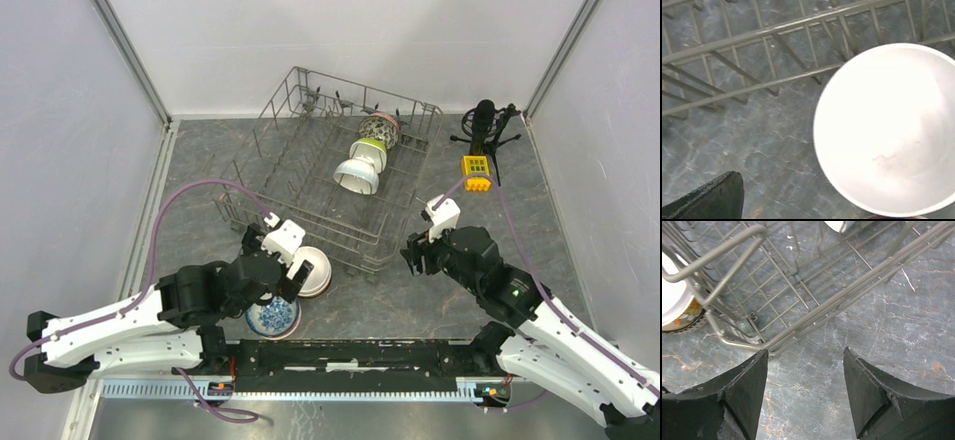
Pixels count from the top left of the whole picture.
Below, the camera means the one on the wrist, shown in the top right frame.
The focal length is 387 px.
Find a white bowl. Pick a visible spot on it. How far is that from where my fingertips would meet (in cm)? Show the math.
Where the fingertips would meet: at (852, 180), depth ~ 14.9 cm
White bowl: at (901, 127), depth ~ 28.6 cm
Ahead = object depth - fingertip depth = 28.6 - 14.9 = 13.7 cm
Right of the fingertips ~ 3.5 cm
Down from the fingertips ~ -2.2 cm
Straight-line distance = sqrt(ahead**2 + right**2 + down**2) = sqrt(13.7**2 + 3.5**2 + (-2.2)**2) = 14.3 cm
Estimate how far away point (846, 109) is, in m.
0.277
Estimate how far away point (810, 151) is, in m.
0.363
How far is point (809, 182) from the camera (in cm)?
35.9
